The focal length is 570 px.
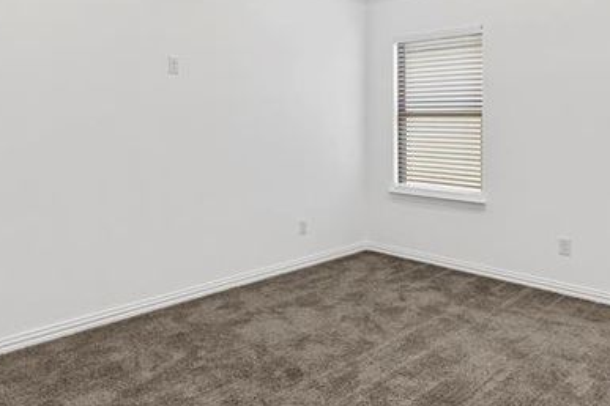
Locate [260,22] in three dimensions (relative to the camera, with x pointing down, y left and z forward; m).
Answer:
(-1.48, 0.36, 4.46)

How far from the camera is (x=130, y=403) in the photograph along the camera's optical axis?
109 inches

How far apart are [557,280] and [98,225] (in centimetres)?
329

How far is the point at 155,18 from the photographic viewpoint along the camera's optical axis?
3725mm

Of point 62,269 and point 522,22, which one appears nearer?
point 62,269

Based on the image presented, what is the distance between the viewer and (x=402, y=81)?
5.38 metres

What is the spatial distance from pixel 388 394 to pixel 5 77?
8.57ft

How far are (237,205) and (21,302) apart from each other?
1.67 metres

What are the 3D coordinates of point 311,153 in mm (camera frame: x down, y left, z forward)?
(-472, -45, 5065)

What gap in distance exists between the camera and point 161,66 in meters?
3.81

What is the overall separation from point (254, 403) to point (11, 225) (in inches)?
66.5

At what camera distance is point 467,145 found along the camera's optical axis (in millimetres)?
4951

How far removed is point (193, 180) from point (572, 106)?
2.81m

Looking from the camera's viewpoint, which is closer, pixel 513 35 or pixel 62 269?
pixel 62 269

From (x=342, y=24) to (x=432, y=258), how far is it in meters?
2.27

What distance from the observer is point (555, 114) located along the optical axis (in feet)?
14.1

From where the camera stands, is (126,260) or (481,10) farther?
(481,10)

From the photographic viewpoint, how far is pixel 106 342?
11.3 ft

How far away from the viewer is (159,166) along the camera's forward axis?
12.8 ft

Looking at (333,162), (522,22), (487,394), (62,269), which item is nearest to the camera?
(487,394)

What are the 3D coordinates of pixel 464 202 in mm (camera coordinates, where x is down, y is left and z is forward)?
(-49, -1320, 4923)

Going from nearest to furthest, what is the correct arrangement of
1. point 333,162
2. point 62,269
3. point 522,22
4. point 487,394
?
1. point 487,394
2. point 62,269
3. point 522,22
4. point 333,162

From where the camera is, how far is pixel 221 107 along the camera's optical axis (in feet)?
13.9
